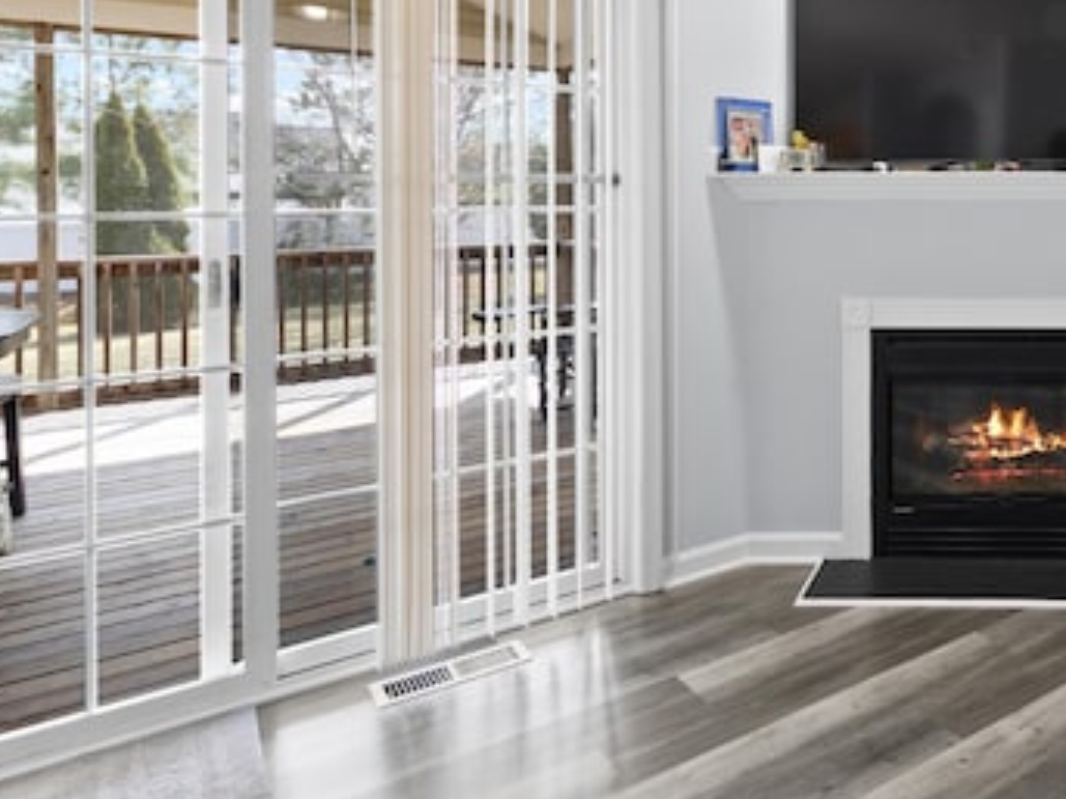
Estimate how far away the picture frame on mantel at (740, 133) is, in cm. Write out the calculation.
Opposite edges: (744, 97), (744, 170)
True size ≈ 24.3 cm
Size in pixels = 170 − 97 = 73 px
Focal length ≈ 1000 px
Distance from the camera = focal length × true size ÷ size in pixels = 1000 × 24.3 ÷ 73 = 332.9 cm
